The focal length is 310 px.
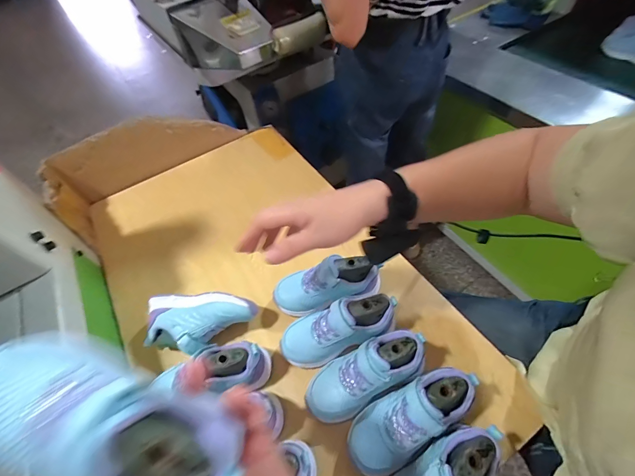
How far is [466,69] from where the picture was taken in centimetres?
96.4

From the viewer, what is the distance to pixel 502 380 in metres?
0.42

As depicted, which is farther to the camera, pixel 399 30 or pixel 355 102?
pixel 355 102

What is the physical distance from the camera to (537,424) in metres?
0.38

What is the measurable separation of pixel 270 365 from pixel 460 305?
0.34 metres

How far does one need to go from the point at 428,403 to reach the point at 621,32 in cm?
130.5

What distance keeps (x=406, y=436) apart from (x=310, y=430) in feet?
0.43

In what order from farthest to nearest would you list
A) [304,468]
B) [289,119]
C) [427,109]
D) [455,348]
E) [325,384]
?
[289,119] > [427,109] > [455,348] > [325,384] > [304,468]

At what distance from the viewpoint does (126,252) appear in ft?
1.99

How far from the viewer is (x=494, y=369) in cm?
43.2

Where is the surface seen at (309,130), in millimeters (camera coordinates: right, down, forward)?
(-35, -441, 1282)

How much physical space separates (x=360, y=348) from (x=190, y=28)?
0.83 metres

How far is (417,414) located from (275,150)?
0.60m

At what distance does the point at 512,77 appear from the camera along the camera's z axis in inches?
37.32

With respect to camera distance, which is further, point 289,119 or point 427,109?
point 289,119

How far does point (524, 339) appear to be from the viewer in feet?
1.53

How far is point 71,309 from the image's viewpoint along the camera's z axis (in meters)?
0.43

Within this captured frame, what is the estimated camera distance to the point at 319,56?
46.05 inches

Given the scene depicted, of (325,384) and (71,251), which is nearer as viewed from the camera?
(325,384)

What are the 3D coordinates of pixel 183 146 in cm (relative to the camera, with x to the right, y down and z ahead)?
(-31.8, -21.8, 74.4)

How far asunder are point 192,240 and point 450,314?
0.49 meters

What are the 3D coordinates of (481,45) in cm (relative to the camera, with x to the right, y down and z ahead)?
(56.1, -65.9, 107.1)

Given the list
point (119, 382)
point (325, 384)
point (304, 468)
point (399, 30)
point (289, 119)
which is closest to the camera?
point (119, 382)
